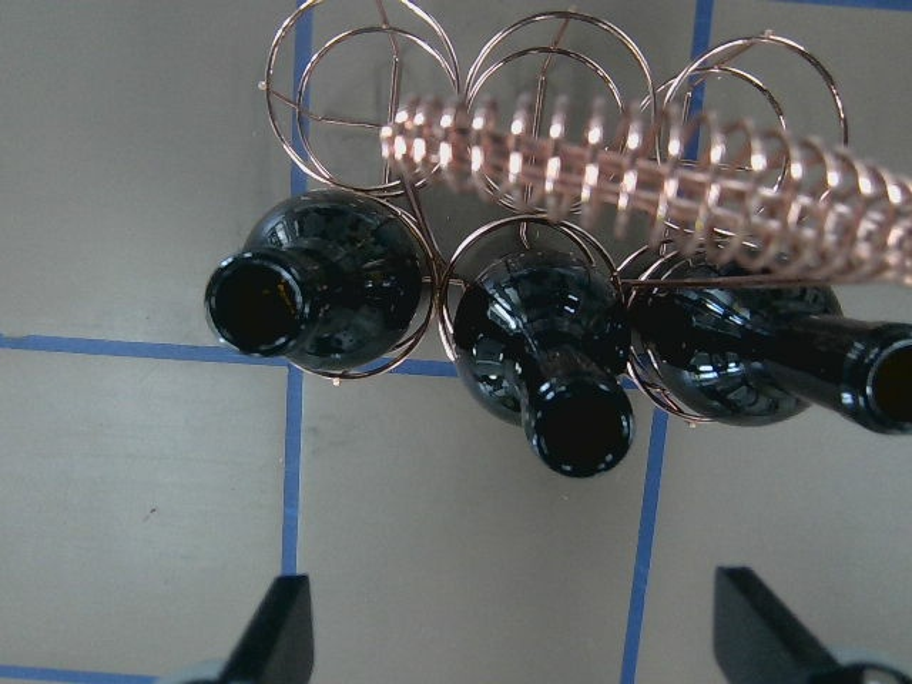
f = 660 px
Measured at the fingertips, my distance to the bottle mouths at (577, 429) is 41 millimeters.
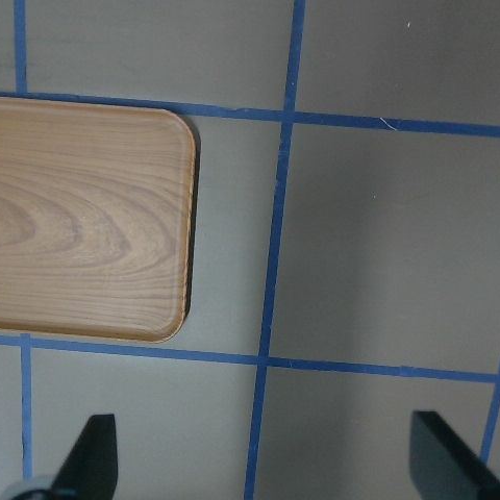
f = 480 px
Measured at the fingertips, my distance to the tray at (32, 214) is 373 millimeters.
